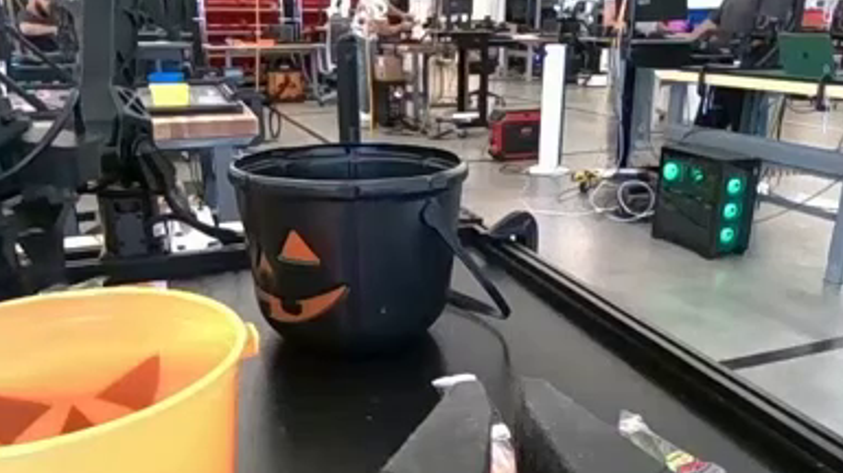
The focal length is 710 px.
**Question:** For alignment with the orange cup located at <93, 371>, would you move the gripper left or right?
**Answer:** left

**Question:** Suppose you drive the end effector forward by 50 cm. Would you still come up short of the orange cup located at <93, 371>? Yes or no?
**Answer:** no

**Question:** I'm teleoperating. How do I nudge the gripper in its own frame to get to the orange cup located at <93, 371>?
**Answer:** left by 17.3 cm / down by 9.5 cm / forward by 21.1 cm

